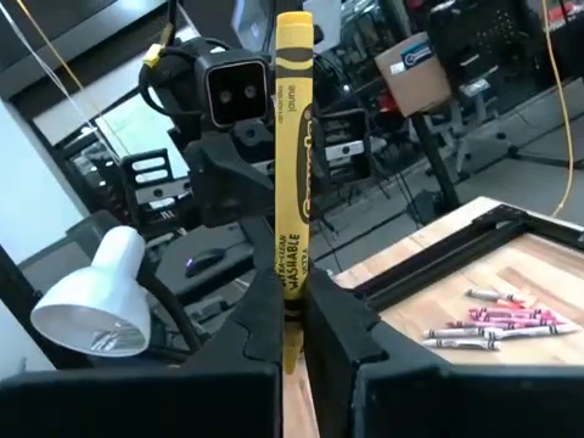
### Of the point at [118, 27] and the point at [535, 287], which sits deeper in the scene?
the point at [118, 27]

### Depth to the point at [159, 17], please.
3.10 metres

### Please determine whether the point at [486, 44] is closer to the camera than the point at [375, 279].
no

### How far off is the point at [539, 194] from whoever took this picture?
2.41 metres

### Estimate how far from the lens the point at [426, 138] is.
2.64 metres

### Determine the distance from the point at [118, 27] to the point at [375, 279].
3.23 metres

